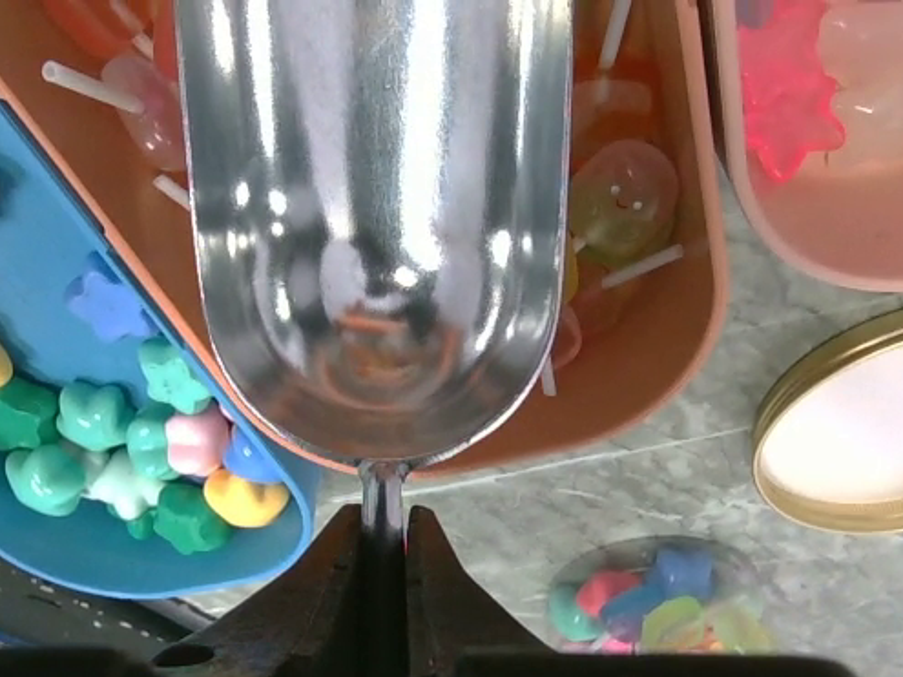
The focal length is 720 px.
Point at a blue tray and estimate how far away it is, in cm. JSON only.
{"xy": [33, 219], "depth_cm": 16.9}
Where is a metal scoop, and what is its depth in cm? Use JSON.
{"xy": [371, 219], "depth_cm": 11.3}
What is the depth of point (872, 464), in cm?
21.8
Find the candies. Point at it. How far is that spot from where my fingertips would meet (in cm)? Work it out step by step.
Where the fingertips would meet: at (385, 523), depth ≈ 14.9 cm
Candies: at (106, 438), depth ≈ 20.8 cm
Ahead = object depth - fingertip depth = 20.8 - 14.9 = 5.9 cm
Right of the fingertips ≈ -8.3 cm
Down from the fingertips ≈ -1.7 cm
Total distance = √(ahead² + right² + down²) = √(5.9² + (-8.3)² + (-1.7)²) = 10.3 cm
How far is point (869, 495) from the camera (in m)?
0.228
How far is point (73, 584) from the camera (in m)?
0.217
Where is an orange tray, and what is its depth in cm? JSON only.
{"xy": [681, 347], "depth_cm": 14.2}
